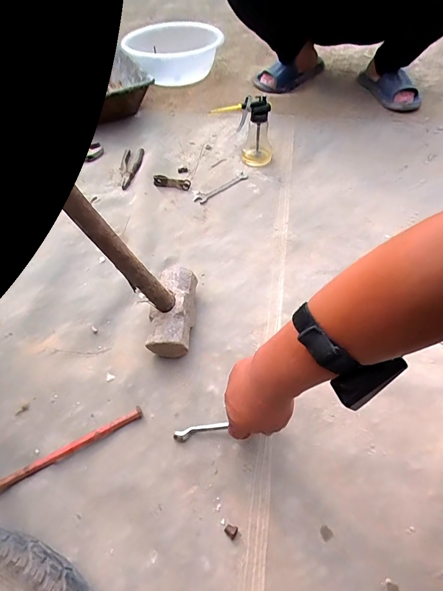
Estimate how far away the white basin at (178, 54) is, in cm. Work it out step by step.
Opposite edges: (120, 42), (223, 42)
Physical span across the view: about 37.5 cm
Apparent span = 223 - 120 = 103 px
Focal length: about 360 px
Depth = focal length * physical span / apparent span = 360 * 37.5 / 103 = 131.1 cm
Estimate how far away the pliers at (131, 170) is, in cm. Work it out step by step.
Opposite edges: (139, 148), (125, 190)
Physical span across the view: about 11.4 cm
Apparent span = sqrt((139 - 125)^2 + (190 - 148)^2) = 44 px
Depth = focal length * physical span / apparent span = 360 * 11.4 / 44 = 93.3 cm
